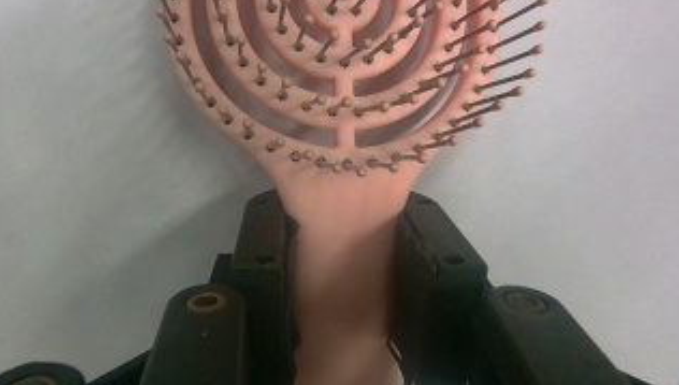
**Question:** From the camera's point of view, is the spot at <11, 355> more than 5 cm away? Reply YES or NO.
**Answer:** YES.

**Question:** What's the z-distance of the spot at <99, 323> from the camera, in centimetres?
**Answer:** 10.3 cm.

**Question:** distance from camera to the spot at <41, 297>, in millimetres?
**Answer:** 101 mm.

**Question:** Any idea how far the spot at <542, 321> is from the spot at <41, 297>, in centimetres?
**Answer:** 10.3 cm.

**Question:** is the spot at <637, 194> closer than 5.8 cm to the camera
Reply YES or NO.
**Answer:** NO.

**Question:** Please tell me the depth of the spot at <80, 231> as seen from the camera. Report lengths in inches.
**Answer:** 4.0 in.

